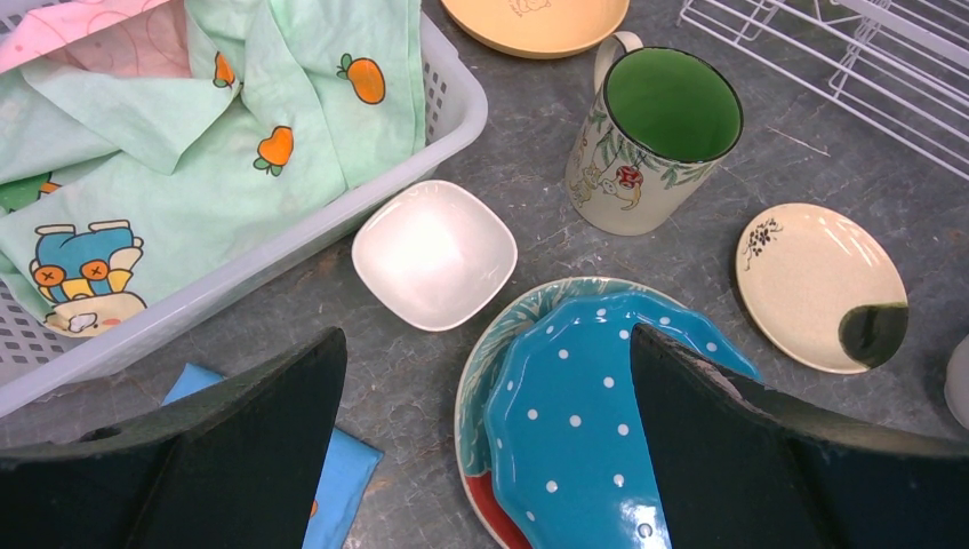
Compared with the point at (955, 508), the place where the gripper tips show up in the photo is higher.
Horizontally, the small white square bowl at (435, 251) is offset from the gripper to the left.
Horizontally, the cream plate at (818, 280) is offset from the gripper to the right.
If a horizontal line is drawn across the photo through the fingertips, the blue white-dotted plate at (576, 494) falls below it.
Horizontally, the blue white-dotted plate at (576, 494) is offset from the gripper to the right.
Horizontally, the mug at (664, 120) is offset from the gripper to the right.
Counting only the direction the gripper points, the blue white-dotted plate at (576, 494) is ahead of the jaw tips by 1.2 centimetres.
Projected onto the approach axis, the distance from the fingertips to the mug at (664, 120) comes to 27.0 centimetres.
